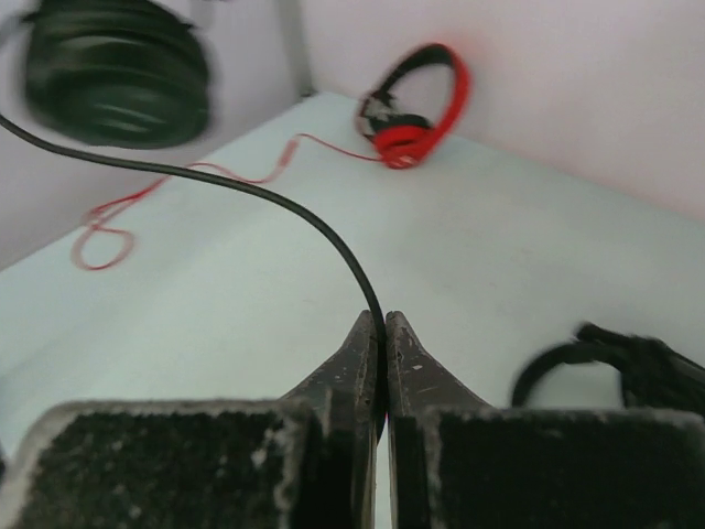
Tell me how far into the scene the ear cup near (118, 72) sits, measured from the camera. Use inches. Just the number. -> 7.3
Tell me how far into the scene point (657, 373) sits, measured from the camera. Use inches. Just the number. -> 14.7
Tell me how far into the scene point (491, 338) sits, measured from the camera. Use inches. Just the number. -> 19.1
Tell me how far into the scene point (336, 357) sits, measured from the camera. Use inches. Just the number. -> 4.2
